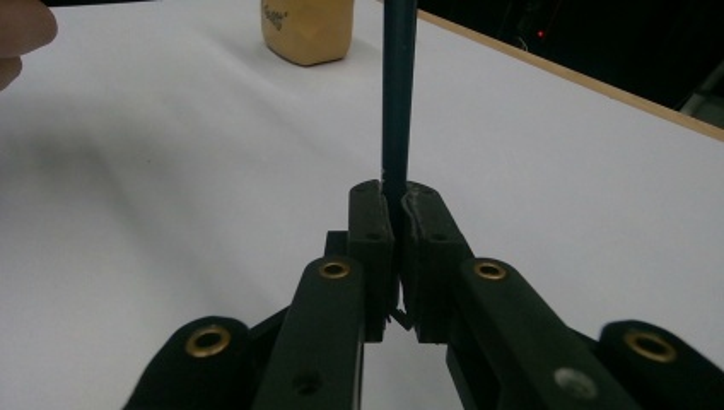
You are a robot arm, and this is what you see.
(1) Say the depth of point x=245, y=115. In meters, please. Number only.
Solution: 0.25
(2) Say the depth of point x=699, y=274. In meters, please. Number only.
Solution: 0.18
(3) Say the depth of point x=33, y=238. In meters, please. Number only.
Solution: 0.16
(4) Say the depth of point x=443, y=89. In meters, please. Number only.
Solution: 0.31
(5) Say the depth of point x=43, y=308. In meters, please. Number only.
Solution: 0.14
